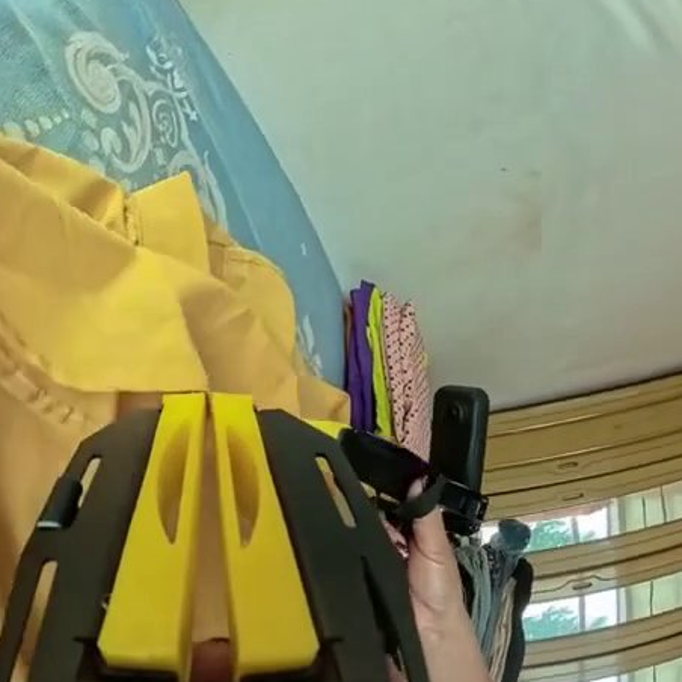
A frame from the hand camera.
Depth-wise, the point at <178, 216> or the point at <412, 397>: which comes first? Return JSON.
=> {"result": "point at <178, 216>"}
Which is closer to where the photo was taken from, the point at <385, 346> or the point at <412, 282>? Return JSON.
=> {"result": "point at <385, 346>"}
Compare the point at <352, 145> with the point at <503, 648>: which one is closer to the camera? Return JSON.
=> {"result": "point at <352, 145>"}
